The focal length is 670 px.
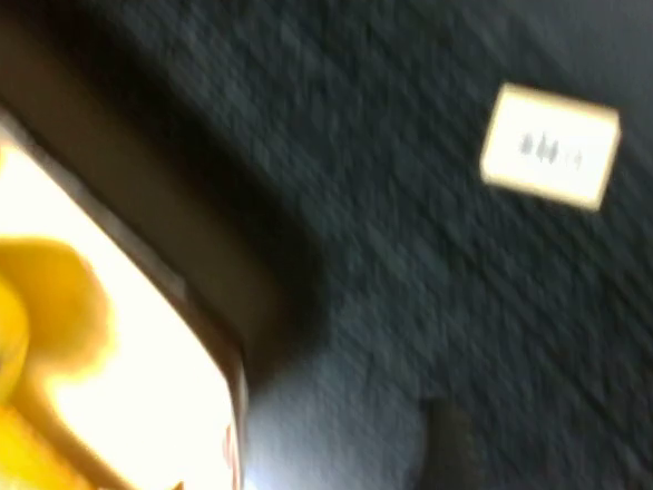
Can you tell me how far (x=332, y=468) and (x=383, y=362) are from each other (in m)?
0.047

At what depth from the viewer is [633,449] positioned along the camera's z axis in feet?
0.796

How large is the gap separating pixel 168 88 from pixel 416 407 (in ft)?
0.478

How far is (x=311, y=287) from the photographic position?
0.244m

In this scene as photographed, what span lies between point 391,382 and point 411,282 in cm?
3.9

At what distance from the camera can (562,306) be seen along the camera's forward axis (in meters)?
0.239

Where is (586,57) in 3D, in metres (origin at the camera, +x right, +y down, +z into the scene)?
(0.084, -0.061, 0.223)

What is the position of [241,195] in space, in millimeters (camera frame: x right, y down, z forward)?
(-30, -18, 239)

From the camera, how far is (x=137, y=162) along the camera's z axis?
23.9 centimetres

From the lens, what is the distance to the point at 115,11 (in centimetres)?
23.1

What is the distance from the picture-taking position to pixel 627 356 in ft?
0.789

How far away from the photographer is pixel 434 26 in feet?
0.736

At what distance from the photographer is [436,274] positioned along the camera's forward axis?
0.782ft

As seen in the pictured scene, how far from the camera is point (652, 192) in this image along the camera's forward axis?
0.751 ft

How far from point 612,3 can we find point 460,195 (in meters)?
0.076

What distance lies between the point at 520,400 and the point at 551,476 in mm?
31

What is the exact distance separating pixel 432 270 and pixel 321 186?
1.94 inches

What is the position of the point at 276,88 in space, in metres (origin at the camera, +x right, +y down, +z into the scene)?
(-0.017, -0.054, 0.232)
